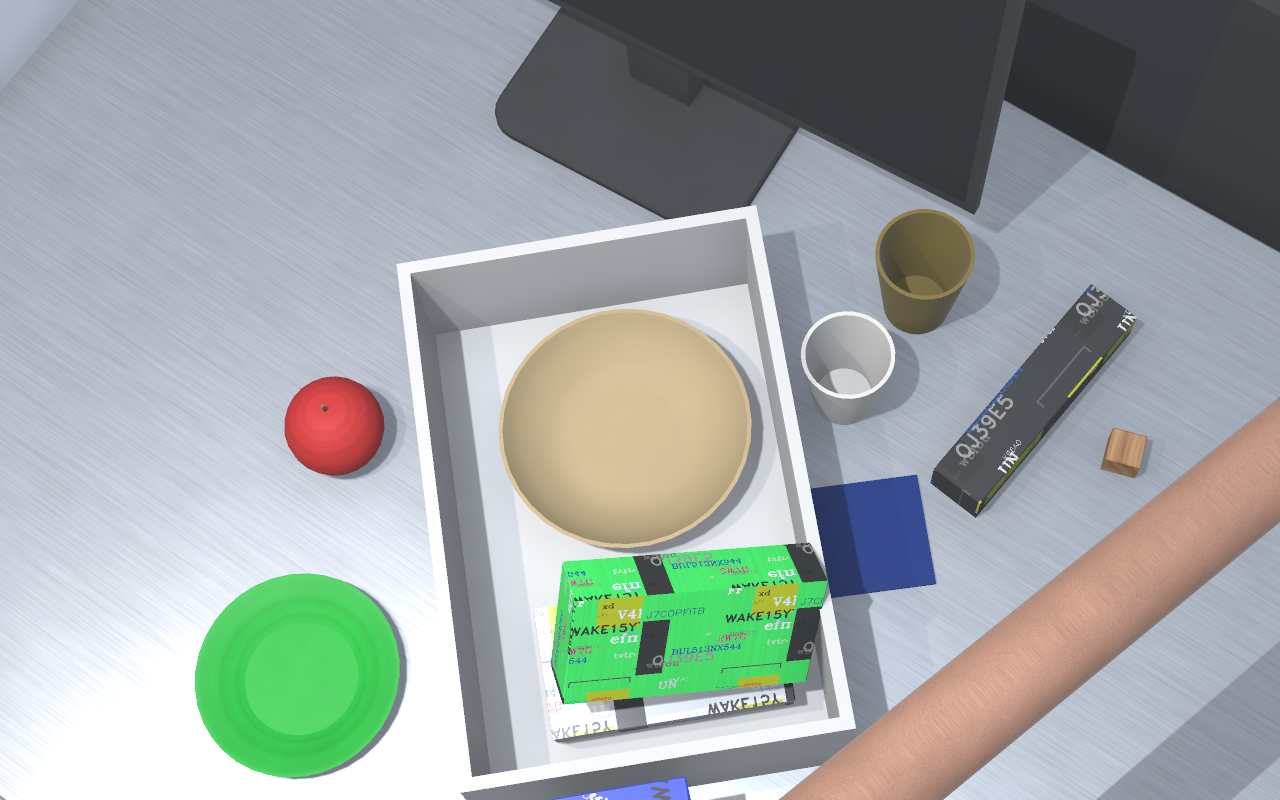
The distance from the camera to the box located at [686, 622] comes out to 1.32 m.
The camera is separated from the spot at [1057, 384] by 1.47 m.
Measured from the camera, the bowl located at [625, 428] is 1.51 m away.
